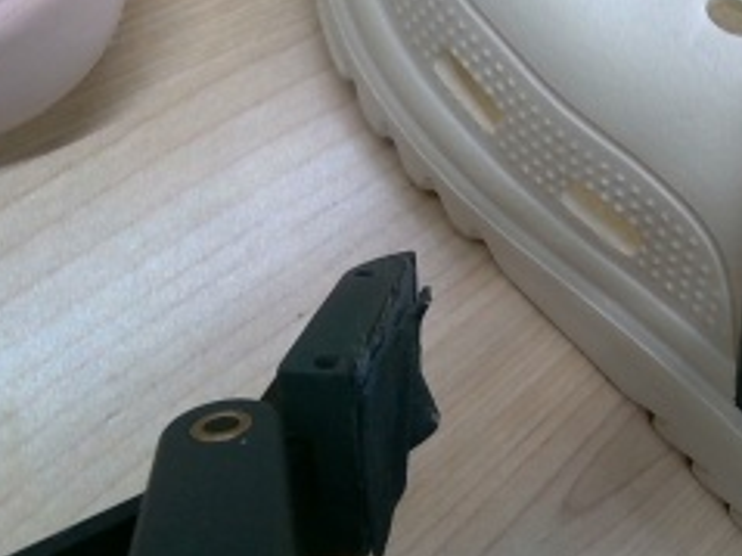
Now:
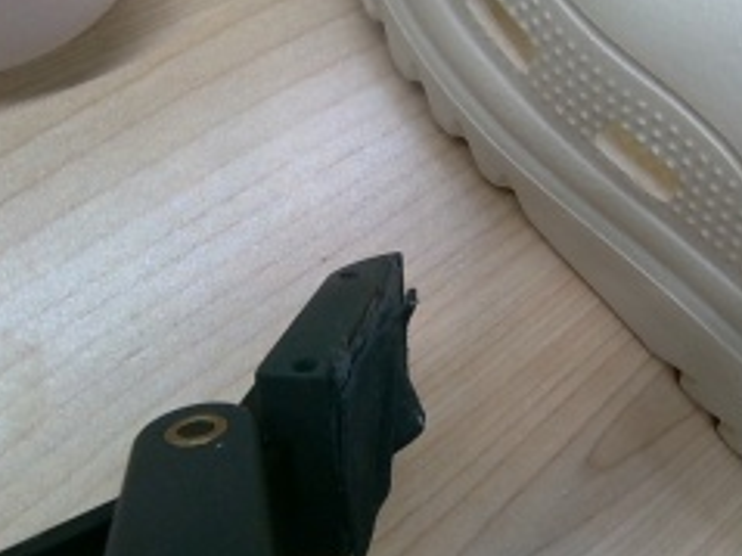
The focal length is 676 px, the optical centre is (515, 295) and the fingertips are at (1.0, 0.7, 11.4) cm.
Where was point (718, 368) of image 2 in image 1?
[688, 409]
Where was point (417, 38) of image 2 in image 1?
[386, 98]
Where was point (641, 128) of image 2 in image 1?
[604, 188]
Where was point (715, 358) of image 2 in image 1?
[685, 400]
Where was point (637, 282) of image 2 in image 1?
[606, 330]
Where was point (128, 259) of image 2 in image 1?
[106, 321]
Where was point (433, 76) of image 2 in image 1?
[402, 133]
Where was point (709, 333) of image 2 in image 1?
[677, 379]
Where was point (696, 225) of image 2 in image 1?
[661, 278]
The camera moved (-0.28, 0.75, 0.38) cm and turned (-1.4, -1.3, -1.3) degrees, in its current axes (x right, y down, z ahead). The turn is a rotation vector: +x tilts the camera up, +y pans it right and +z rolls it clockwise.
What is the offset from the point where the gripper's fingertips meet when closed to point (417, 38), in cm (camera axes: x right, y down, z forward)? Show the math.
In image 1: (386, 98)
Lens distortion: small
Corrected for the turn = (386, 98) rotated by (1.4, 1.3, 1.3) degrees = (406, 78)
Disparity in y = 78 - 38 = 40 px
Pixels from centre = 78 - 295 = -217 px
Depth = (focal length × move down - pixels from centre × move ahead) / disparity = (676 × 0.75 - (-217) × 0.38) / 40 = (507 - (-82.46)) / 40 = 589.46 / 40 = 14.7 cm
Right of the camera = (x - centre x) × depth / focal length = (417 - 515) × 14.7 / 676 = -2.1 cm
Down from the camera = (y - centre y) × depth / focal length = (38 - 295) × 14.7 / 676 = -5.6 cm
Offset = (right, down, depth) - fingertips = (-2.1, -5.6, 14.7) - (1.0, 0.7, 11.4) = (-3.1, -6.3, 3.3) cm
Between the fingers? no
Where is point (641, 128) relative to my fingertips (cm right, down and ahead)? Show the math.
In image 1: (604, 188)
Lens distortion: small
Corrected for the turn = (604, 188) rotated by (1.4, 1.3, 1.3) degrees = (623, 173)
Disparity in y = 173 - 128 = 45 px
Pixels from centre = 173 - 295 = -122 px
Depth = (focal length × move down - pixels from centre × move ahead) / disparity = (676 × 0.75 - (-122) × 0.38) / 45 = (507 - (-46.36)) / 45 = 553.36 / 45 = 12.3 cm
Right of the camera = (x - centre x) × depth / focal length = (641 - 515) × 12.3 / 676 = 2.3 cm
Down from the camera = (y - centre y) × depth / focal length = (128 - 295) × 12.3 / 676 = -3.0 cm
Offset = (right, down, depth) - fingertips = (2.3, -3.0, 12.3) - (1.0, 0.7, 11.4) = (1.3, -3.7, 0.9) cm
Between the fingers? no
